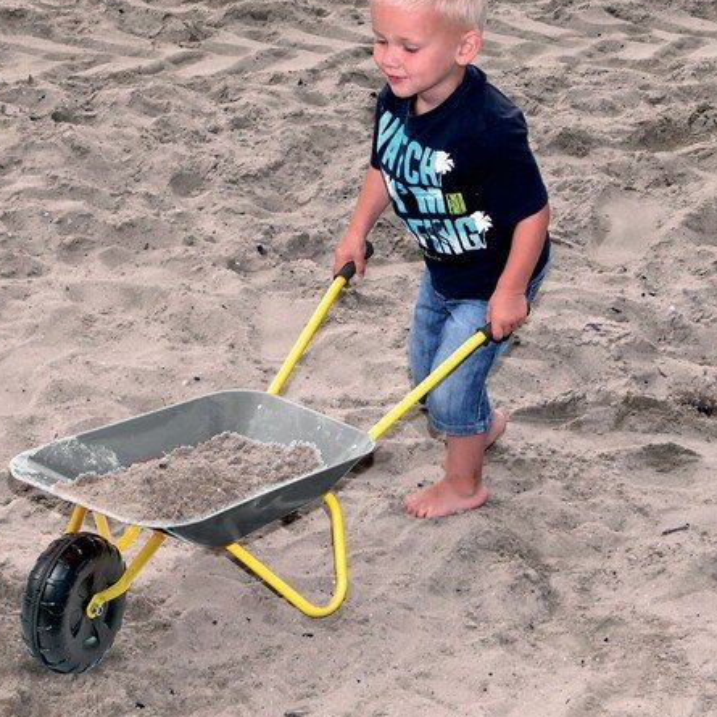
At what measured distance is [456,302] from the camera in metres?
3.59

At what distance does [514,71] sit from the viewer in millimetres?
5868

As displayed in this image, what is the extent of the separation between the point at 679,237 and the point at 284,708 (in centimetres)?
242

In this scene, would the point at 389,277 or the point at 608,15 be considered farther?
the point at 608,15

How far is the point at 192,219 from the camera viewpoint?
4.85 metres

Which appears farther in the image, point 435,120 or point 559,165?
point 559,165

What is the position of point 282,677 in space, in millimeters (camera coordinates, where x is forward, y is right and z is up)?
(3123, -153, -642)

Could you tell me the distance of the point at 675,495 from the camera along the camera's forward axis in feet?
12.3

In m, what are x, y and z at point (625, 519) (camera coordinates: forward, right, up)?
(3.67, 0.63, -0.38)

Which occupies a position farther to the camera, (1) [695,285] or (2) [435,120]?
(1) [695,285]

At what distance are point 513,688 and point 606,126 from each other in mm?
2886

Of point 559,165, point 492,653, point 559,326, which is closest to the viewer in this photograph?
point 492,653

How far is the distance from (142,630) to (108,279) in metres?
1.52

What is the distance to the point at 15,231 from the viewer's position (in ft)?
15.5

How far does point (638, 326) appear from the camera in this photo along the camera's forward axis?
4436 mm

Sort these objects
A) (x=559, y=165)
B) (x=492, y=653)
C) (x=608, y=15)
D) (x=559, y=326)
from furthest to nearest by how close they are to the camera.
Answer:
1. (x=608, y=15)
2. (x=559, y=165)
3. (x=559, y=326)
4. (x=492, y=653)

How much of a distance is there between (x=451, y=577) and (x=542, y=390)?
879 mm

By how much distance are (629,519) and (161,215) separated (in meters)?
1.92

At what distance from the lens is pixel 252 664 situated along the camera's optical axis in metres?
3.16

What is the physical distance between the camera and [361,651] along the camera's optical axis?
10.5 ft

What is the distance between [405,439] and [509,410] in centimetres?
30

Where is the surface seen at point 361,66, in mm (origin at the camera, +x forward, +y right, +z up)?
(5854, 12, 1107)

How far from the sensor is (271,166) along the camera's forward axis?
17.0 feet
